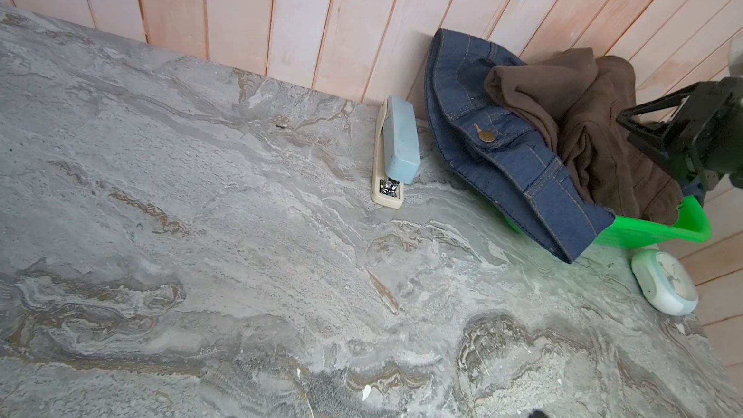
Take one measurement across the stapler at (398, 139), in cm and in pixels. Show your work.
Real size ≈ 13.7 cm
Edges: (393, 208), (401, 99)
Apparent size = √((401 - 393)² + (208 - 99)²) = 109 px
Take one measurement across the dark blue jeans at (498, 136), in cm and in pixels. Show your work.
Real size ≈ 30.9 cm
Edges: (437, 31), (572, 260)
Apparent size = √((572 - 437)² + (260 - 31)²) = 266 px
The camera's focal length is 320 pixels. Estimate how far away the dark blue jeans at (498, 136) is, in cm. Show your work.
Depth = focal length × real size / apparent size = 320 × 30.9 / 266 = 37.2 cm
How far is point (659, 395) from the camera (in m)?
0.424
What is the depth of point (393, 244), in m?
0.371
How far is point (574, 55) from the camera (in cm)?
43.6
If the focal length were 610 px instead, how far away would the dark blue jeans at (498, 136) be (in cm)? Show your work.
Depth = focal length × real size / apparent size = 610 × 30.9 / 266 = 70.9 cm
